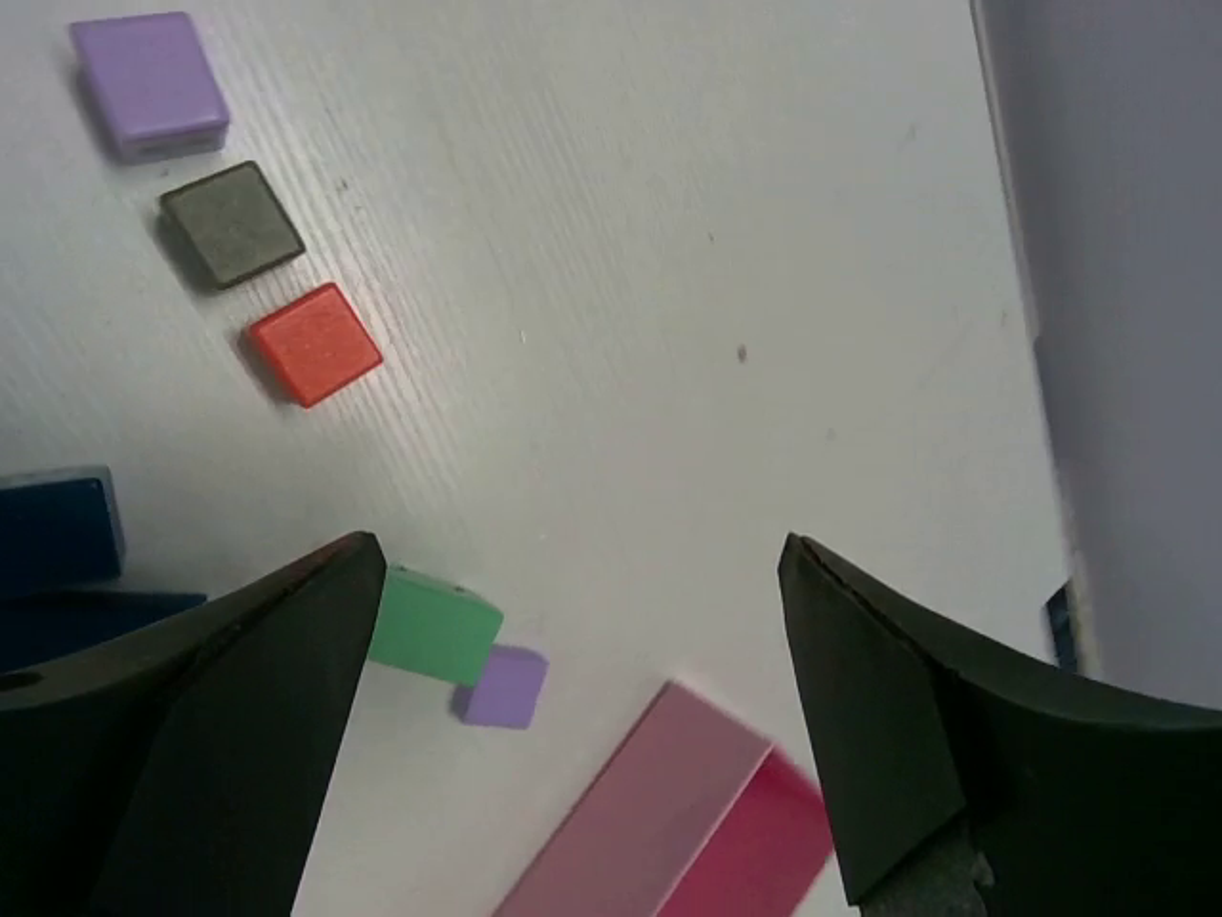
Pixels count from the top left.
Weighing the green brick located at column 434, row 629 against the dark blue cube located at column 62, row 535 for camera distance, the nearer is the dark blue cube.
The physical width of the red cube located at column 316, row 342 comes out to 3.0 cm.
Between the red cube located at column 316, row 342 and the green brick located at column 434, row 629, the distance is 10.5 cm.
